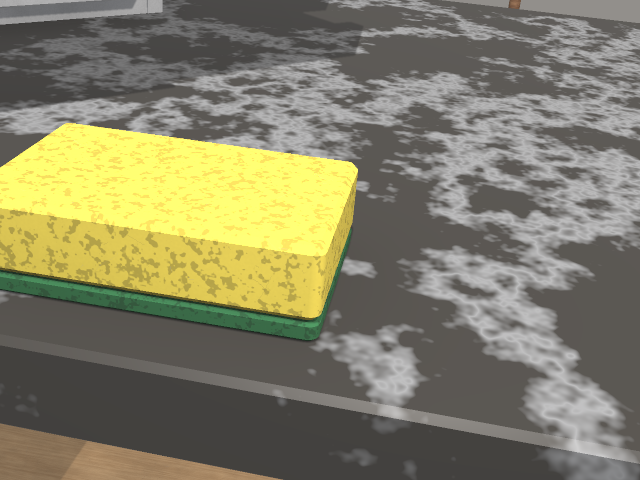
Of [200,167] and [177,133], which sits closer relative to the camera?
[200,167]

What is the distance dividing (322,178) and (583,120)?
8.78 inches

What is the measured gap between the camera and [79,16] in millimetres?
536

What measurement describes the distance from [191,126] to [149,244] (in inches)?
6.32

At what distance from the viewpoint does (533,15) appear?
26.52 inches

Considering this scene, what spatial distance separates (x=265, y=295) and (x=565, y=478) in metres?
0.087

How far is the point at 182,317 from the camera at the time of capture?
226 millimetres

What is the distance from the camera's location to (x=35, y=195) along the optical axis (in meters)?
0.225

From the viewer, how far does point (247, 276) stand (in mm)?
217

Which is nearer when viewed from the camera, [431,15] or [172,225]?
[172,225]

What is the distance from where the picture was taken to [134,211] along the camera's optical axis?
22.1cm

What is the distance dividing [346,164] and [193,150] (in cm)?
4.9

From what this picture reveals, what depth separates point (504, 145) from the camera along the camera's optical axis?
38.0 cm

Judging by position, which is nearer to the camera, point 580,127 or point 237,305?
point 237,305

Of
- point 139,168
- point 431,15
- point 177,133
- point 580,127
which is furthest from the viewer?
point 431,15

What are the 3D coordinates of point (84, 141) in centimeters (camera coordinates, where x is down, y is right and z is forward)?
(-3.1, -7.5, 26.4)

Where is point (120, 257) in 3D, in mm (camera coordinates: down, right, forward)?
(5, -53, 221)

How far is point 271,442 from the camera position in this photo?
0.691 feet

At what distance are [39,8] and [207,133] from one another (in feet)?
0.730

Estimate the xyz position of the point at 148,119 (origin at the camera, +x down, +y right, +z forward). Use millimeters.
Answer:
(-54, -77, 373)

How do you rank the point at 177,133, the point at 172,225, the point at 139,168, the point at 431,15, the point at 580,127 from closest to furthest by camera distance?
1. the point at 172,225
2. the point at 139,168
3. the point at 177,133
4. the point at 580,127
5. the point at 431,15

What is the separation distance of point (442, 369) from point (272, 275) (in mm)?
51

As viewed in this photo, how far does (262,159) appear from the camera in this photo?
10.32 inches
